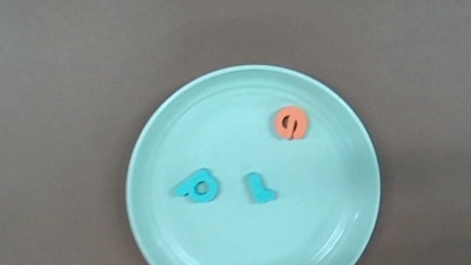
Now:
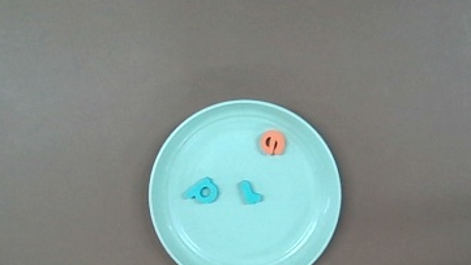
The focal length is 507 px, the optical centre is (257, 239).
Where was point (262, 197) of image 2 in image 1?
[276, 194]
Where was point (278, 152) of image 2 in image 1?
[298, 135]
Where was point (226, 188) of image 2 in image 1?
[229, 182]
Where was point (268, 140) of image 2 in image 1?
[285, 119]
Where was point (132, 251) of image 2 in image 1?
[105, 263]
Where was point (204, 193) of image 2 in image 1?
[200, 190]
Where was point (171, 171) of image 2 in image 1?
[156, 160]
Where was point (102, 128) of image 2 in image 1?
[61, 101]
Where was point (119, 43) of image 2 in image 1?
out of view
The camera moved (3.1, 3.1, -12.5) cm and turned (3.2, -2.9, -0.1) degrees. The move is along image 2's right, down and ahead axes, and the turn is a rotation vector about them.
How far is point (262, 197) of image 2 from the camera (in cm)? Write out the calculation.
Match in image 1: (276, 194)
Lens distortion: small
With the camera's turn undone = (276, 194) rotated by (-3.2, 2.9, 0.1) degrees = (302, 222)
Shift in x = 302 − 262 = 40 px
Pixels from centre = 302 − 257 = 45 px
Depth = (focal length × move right − pixels from centre × move ahead) ÷ shift = (507 × 3.1 − 45 × (-12.5)) ÷ 40 = (1571.7 − (-562.5)) ÷ 40 = 2134.2 ÷ 40 = 53.4 cm
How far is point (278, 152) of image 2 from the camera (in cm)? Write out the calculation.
Match in image 1: (298, 135)
Lens distortion: small
With the camera's turn undone = (298, 135) rotated by (-3.2, 2.9, 0.1) degrees = (324, 164)
Shift in x = 324 − 278 = 46 px
Pixels from centre = 324 − 257 = 67 px
Depth = (focal length × move right − pixels from centre × move ahead) ÷ shift = (507 × 3.1 − 67 × (-12.5)) ÷ 46 = (1571.7 − (-837.5)) ÷ 46 = 2409.2 ÷ 46 = 52.4 cm
